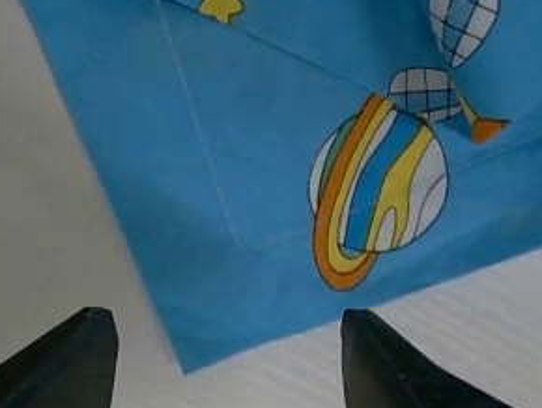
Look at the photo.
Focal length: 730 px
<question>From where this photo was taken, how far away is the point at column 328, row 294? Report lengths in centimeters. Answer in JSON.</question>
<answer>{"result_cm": 20.3}</answer>
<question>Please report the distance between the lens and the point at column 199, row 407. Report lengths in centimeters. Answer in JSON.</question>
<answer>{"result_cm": 20.6}</answer>
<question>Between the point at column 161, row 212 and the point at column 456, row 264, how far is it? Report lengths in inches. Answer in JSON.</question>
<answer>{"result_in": 3.3}</answer>
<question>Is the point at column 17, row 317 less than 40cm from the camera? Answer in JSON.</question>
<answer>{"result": true}</answer>
